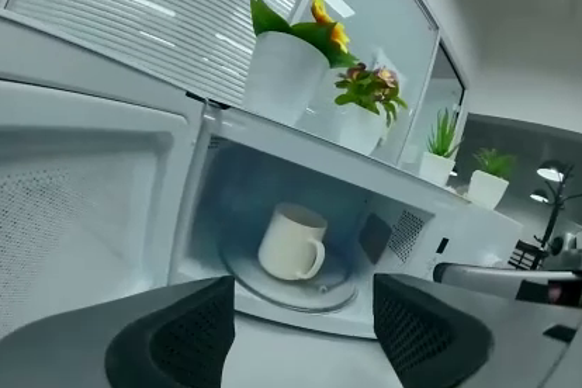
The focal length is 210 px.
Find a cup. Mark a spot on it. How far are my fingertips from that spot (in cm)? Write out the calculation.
Where the fingertips would meet: at (321, 271), depth ~ 11.0 cm
Cup: at (290, 243), depth ~ 27.7 cm
Forward = object depth - fingertip depth = 27.7 - 11.0 = 16.7 cm
Right of the fingertips ~ -3.1 cm
Down from the fingertips ~ 4.1 cm
Distance = sqrt(forward**2 + right**2 + down**2) = sqrt(16.7**2 + (-3.1)**2 + 4.1**2) = 17.5 cm
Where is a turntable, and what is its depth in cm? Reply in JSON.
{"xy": [335, 297], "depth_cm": 28.8}
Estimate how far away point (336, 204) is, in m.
0.474
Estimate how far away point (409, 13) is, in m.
1.200
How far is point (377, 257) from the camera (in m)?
0.335
